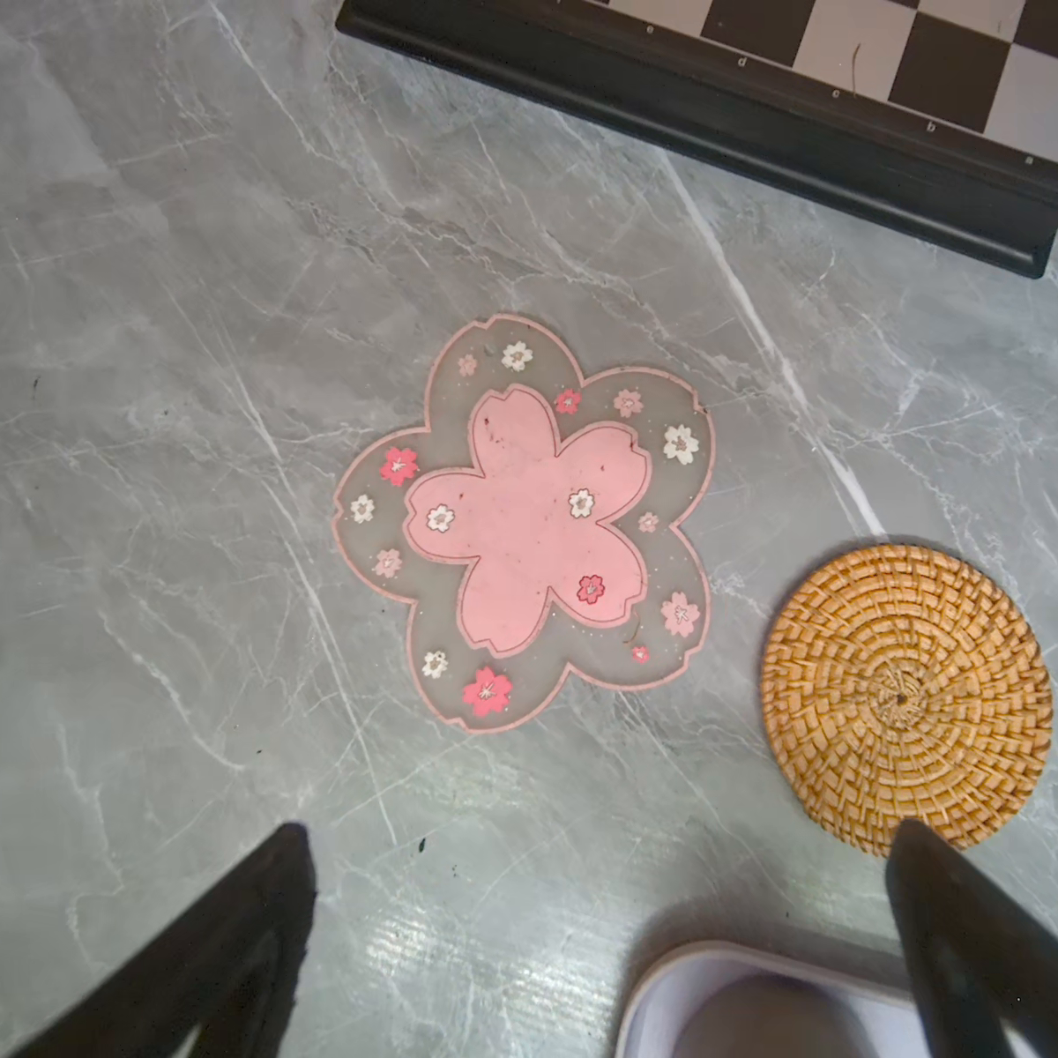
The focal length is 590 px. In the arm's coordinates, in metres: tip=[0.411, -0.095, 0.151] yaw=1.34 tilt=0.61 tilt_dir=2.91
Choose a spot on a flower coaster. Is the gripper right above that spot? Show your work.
Flower coaster: at (508, 512)
Going straight down, the gripper lands at: (603, 711)
Gap right in the picture: about -0.038 m
Gap up in the picture: about 0.072 m
Picture right, in the arm's axes = (cos(yaw), sin(yaw)) = (cos(1.34), sin(1.34)) = (0.229, 0.973)
Picture up, in the arm's axes = (-sin(yaw), cos(yaw)) = (-0.973, 0.229)
Move = gap right * picture right + gap up * picture up = -0.038 * (0.229, 0.973) + 0.072 * (-0.973, 0.229) = (-0.079, -0.020) m
Goal = tip + move = (0.411, -0.095) + (-0.079, -0.020) = (0.332, -0.115) m
Distance to move = sqrt((-0.079)^2 + (-0.020)^2) = 0.081 m
Lined up (within 0.02 m)? 0.081 >= 0.02, so no
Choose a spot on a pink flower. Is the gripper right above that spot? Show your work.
Pink flower: at (678, 611)
Going straight down, the gripper lands at: (603, 711)
Gap right in the picture: about 0.030 m
Gap up in the picture: about 0.036 m
Picture right, in the arm's axes = (cos(yaw), sin(yaw)) = (cos(1.34), sin(1.34)) = (0.229, 0.973)
Picture up, in the arm's axes = (-sin(yaw), cos(yaw)) = (-0.973, 0.229)
Move = gap right * picture right + gap up * picture up = 0.030 * (0.229, 0.973) + 0.036 * (-0.973, 0.229) = (-0.028, 0.037) m
Goal = tip + move = (0.411, -0.095) + (-0.028, 0.037) = (0.383, -0.058) m
Distance to move = sqrt((-0.028)^2 + 0.037^2) = 0.046 m
Lined up (within 0.02 m)? 0.046 >= 0.02, so no
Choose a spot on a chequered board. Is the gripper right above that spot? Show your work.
Chequered board: at (1002, 68)
Going straight down, the gripper lands at: (603, 711)
Gap right in the picture: about 0.143 m
Gap up in the picture: about 0.217 m
Picture right, in the arm's axes = (cos(yaw), sin(yaw)) = (cos(1.34), sin(1.34)) = (0.229, 0.973)
Picture up, in the arm's axes = (-sin(yaw), cos(yaw)) = (-0.973, 0.229)
Move = gap right * picture right + gap up * picture up = 0.143 * (0.229, 0.973) + 0.217 * (-0.973, 0.229) = (-0.178, 0.189) m
Goal = tip + move = (0.411, -0.095) + (-0.178, 0.189) = (0.233, 0.094) m
Distance to move = sqrt((-0.178)^2 + 0.189^2) = 0.260 m
Lined up (within 0.02 m)? 0.260 >= 0.02, so no
